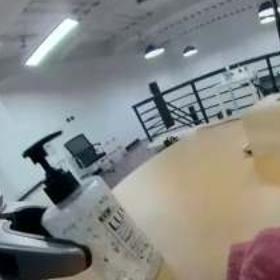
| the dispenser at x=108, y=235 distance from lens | 17.9 centimetres |
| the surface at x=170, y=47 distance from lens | 577.2 centimetres |
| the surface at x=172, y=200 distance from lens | 31.9 centimetres |
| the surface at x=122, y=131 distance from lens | 509.7 centimetres |
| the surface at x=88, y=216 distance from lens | 17.6 centimetres |
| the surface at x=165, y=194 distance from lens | 35.5 centimetres |
